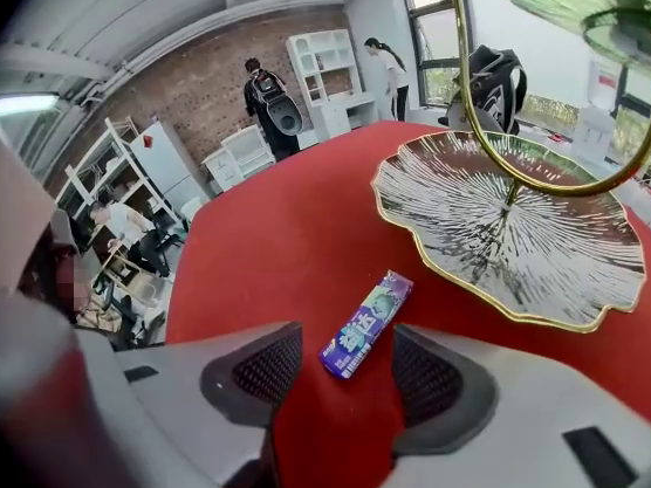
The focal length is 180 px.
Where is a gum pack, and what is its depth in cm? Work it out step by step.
Location: (365, 323)
Edge pixels: (353, 314), (380, 334)
Apparent span = sqrt((380 - 353)**2 + (334 - 314)**2) = 34 px
Physical span ~ 2.1 cm
Distance = focal length * physical span / apparent span = 180 * 2.1 / 34 = 11.1 cm
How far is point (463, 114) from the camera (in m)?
0.504
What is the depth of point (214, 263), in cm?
21.0
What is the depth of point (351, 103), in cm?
246.6
